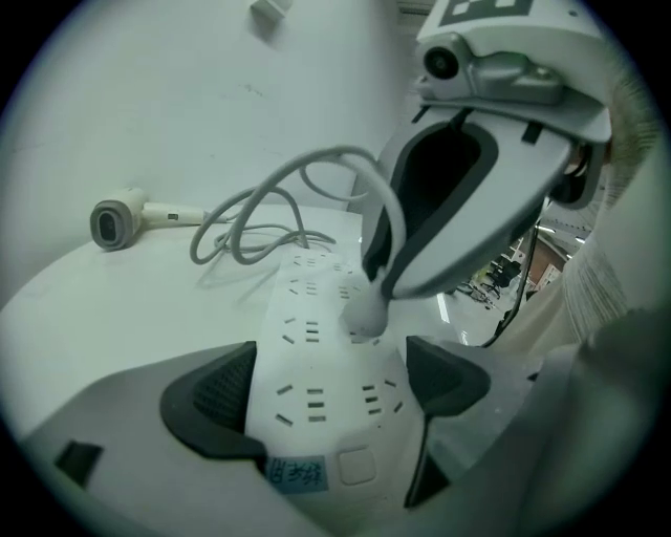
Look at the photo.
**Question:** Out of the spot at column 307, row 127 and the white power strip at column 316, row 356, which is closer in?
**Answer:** the white power strip at column 316, row 356

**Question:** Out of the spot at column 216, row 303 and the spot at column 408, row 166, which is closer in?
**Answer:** the spot at column 408, row 166

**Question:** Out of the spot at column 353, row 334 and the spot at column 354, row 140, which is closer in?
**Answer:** the spot at column 353, row 334

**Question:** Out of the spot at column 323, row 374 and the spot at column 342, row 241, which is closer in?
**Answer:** the spot at column 323, row 374

